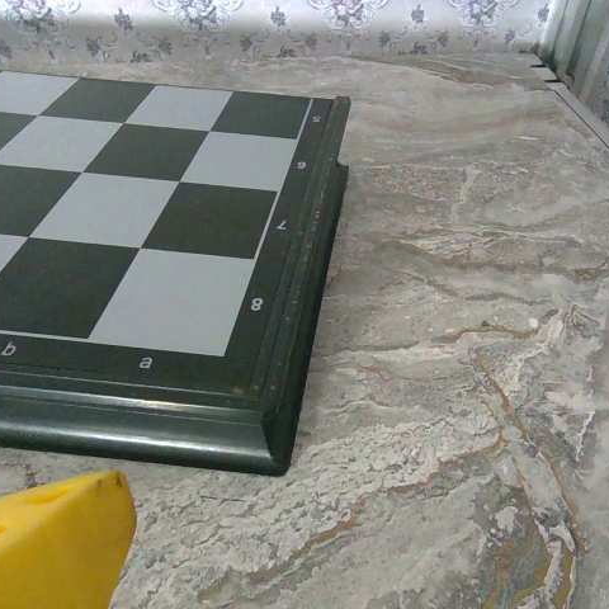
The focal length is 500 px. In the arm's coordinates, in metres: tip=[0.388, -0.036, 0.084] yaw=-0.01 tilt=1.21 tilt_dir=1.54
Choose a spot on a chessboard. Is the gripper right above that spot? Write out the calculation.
Chessboard: pixel (150, 222)
Going straight down, the gripper lands at: (368, 590)
Gap right in the picture ≈ -0.080 m
Gap up in the picture ≈ 0.108 m
Picture right, in the arm's axes = (cos(yaw), sin(yaw)) = (cos(-0.01), sin(-0.01)) = (1.000, -0.010)
Picture up, in the arm's axes = (-sin(yaw), cos(yaw)) = (0.010, 1.000)
Move = gap right * picture right + gap up * picture up = -0.080 * (1.000, -0.010) + 0.108 * (0.010, 1.000) = (-0.079, 0.109) m
Goal = tip + move = (0.388, -0.036) + (-0.079, 0.109) = (0.309, 0.073) m
Length of the move = sqrt((-0.079)^2 + 0.109^2) = 0.135 m
Lined up (within 0.02 m)? 0.135 >= 0.02, so no
